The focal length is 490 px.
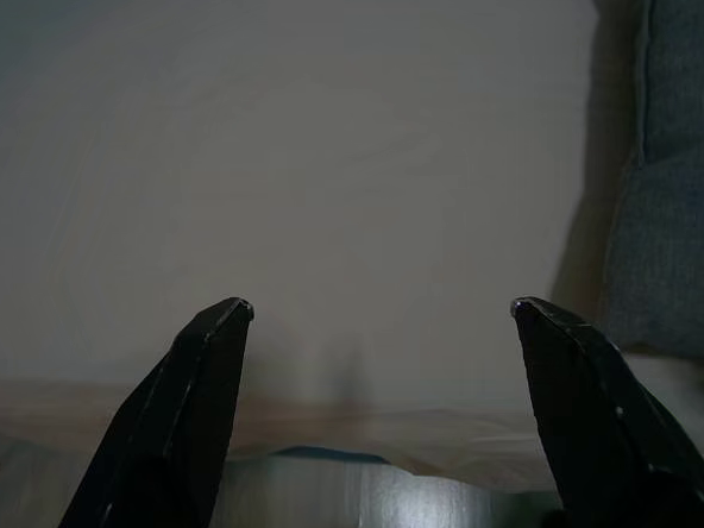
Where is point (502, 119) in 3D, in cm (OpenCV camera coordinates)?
(12.2, -11.8, 39.6)

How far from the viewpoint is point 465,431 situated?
0.296m

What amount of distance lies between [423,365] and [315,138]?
20.7 centimetres

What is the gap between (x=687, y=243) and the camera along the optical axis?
0.889 feet

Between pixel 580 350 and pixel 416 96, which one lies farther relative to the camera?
pixel 416 96

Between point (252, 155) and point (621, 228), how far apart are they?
0.273 metres

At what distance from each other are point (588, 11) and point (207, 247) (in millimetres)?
409

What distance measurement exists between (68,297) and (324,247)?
0.184m

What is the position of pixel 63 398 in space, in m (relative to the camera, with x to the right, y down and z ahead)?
(-0.188, 0.088, 0.314)

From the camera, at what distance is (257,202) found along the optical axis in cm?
36.7

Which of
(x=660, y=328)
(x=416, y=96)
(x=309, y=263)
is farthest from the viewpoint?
(x=416, y=96)

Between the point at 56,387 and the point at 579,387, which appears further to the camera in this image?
the point at 56,387

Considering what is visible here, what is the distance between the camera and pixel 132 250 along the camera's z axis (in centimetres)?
35.4

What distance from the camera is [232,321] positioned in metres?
0.100

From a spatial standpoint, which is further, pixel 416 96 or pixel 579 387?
pixel 416 96

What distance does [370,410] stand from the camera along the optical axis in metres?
0.297

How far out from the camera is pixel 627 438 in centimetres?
7.0

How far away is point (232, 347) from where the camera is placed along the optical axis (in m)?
0.100

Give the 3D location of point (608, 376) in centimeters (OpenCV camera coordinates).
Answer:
(4.1, 1.8, 7.8)

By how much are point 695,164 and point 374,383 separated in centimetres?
23.2

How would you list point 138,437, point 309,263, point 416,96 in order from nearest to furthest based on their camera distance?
point 138,437 → point 309,263 → point 416,96

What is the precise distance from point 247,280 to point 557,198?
0.228m

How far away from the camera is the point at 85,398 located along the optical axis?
1.019 ft
